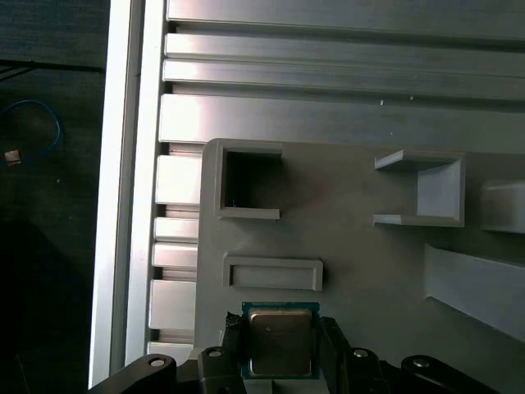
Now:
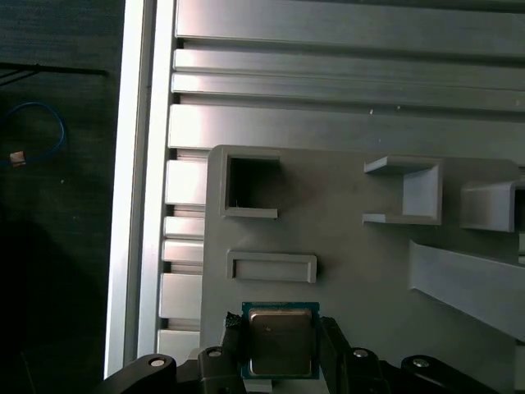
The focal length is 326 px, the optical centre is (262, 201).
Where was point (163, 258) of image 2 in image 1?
[153, 263]
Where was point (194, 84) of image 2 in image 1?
[188, 71]
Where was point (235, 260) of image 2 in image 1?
[232, 266]
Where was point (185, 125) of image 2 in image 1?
[178, 117]
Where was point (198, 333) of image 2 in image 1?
[191, 345]
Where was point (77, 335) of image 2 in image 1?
[73, 337]
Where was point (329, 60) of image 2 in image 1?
[335, 45]
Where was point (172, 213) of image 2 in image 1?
[164, 214]
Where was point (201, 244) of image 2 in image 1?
[195, 247]
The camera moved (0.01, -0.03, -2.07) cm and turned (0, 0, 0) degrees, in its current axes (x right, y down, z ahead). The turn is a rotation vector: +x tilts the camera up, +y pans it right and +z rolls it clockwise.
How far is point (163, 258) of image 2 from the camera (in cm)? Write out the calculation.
Match in image 1: (153, 263)
Lens distortion: small
Corrected for the turn = (153, 263) rotated by (0, 0, 0) degrees = (153, 263)
Parallax in x = 153 - 163 = -10 px
Pixels from centre = 153 - 262 = -109 px
Depth = (focal length * move right - pixels from centre * move ahead) / parallax = (326 * 0.01 - (-109) * (-2.07)) / (-10) = (3.26 - 225.63) / (-10) = -222.37 / (-10) = 22.2 cm
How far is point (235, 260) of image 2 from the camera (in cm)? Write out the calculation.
Match in image 1: (232, 266)
Lens distortion: small
Corrected for the turn = (232, 266) rotated by (0, 0, 0) degrees = (232, 266)
Parallax in y = 266 - 260 = 6 px, too small to triangulate
Depth ≈ 21.1 cm
